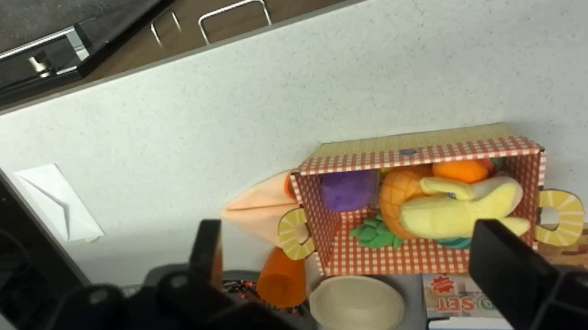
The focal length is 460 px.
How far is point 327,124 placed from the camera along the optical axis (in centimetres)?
63.0

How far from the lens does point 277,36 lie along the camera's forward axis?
568mm

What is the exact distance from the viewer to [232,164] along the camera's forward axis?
690mm

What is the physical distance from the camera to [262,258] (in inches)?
31.45

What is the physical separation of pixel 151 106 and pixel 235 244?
282 millimetres

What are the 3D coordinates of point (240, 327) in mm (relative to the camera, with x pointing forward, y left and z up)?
(90, 11, -32)

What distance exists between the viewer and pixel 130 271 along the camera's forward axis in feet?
2.864

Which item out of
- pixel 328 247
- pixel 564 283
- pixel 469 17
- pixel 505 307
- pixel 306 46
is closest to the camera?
pixel 564 283

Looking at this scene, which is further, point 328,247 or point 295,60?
point 328,247

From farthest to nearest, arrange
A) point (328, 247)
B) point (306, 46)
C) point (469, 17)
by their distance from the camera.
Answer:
1. point (328, 247)
2. point (306, 46)
3. point (469, 17)

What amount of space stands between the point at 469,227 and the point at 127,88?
475 mm

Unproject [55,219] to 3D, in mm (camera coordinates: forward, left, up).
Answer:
(817, 440, -101)

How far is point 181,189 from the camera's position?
2.406 ft

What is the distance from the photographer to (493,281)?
0.490 ft

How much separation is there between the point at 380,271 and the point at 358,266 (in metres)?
0.031

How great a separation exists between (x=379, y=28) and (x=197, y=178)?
34.9 cm

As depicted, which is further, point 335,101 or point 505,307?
point 335,101

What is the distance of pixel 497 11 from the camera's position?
51.9cm

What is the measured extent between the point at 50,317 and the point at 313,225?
0.739 metres

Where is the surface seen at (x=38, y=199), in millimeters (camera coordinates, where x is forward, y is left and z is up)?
(794, 460, -62)

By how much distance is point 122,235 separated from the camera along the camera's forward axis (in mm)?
815

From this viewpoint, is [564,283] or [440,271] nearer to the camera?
[564,283]

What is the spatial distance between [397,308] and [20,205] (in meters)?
0.691
